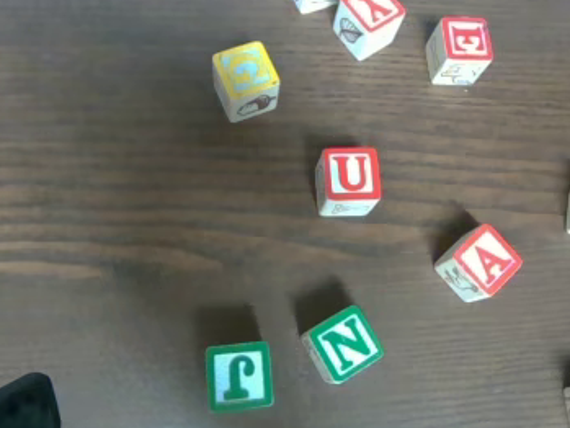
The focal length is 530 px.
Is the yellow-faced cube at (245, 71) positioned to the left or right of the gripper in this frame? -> The yellow-faced cube at (245, 71)? left.
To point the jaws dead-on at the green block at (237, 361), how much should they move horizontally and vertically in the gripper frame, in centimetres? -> The gripper should go 3.5 centimetres to the left and 10.0 centimetres down.
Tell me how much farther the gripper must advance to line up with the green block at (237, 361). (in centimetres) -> About 12.6 centimetres.
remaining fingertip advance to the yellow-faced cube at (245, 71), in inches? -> 9.1 inches.
